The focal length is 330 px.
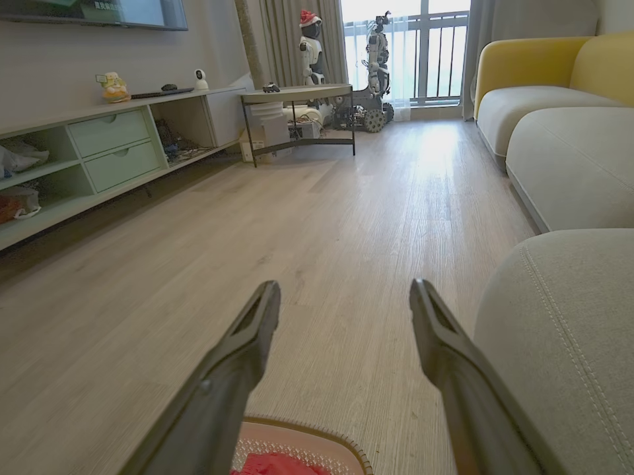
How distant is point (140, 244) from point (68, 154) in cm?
47.7

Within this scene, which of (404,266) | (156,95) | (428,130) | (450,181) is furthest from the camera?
(428,130)

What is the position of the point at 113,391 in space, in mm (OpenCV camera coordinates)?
(-448, 341, 747)

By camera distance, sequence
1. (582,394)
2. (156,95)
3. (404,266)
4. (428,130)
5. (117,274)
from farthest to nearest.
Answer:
(428,130), (156,95), (117,274), (404,266), (582,394)

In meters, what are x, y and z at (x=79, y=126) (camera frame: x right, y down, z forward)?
(-0.987, -0.461, 1.415)

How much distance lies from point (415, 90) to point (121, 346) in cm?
381.4

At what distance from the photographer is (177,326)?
0.917 m

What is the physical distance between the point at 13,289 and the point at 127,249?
386mm

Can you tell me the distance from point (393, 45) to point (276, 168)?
2.219m

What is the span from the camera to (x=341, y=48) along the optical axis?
332.4 centimetres

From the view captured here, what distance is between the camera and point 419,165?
79.71 inches

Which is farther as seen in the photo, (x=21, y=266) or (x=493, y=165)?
(x=493, y=165)

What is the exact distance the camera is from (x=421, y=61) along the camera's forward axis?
3538 mm

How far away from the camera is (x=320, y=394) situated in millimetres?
668

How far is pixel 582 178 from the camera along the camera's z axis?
0.748m

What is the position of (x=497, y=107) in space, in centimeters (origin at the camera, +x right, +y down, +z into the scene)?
(104.2, -75.4, 181.0)

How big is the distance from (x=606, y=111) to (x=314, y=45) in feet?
8.148

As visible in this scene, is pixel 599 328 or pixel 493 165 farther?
pixel 493 165

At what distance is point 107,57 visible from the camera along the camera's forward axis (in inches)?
77.81

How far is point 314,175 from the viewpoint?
2.056m

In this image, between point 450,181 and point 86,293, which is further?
point 450,181

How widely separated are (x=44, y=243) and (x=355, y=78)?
10.295 ft

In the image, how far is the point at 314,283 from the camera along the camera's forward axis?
1.021 m
